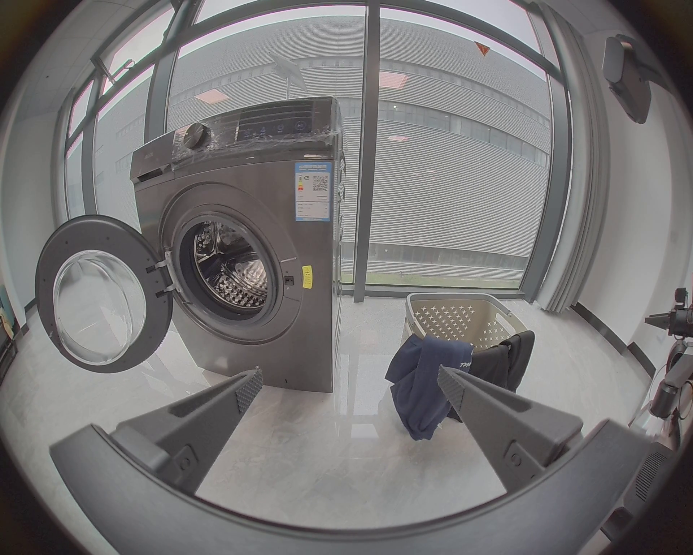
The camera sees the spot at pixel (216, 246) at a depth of 70.3 centimeters.
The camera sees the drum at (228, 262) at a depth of 71.5 centimeters.
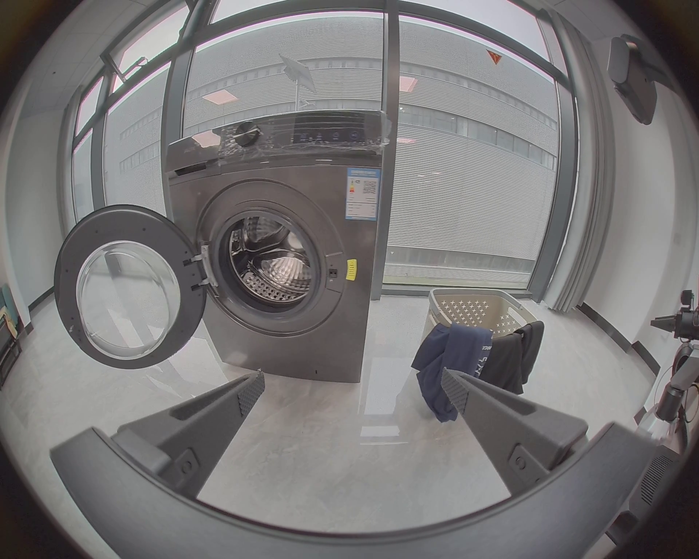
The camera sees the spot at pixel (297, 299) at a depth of 60.6 centimeters.
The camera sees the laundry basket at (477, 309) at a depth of 69.9 centimeters.
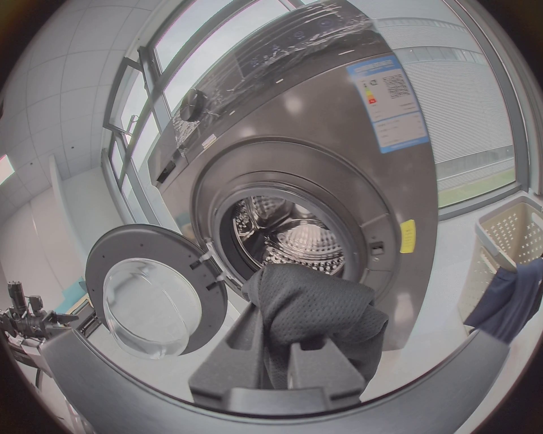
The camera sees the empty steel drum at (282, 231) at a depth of 63.7 centimeters.
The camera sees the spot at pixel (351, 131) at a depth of 14.3 centimeters.
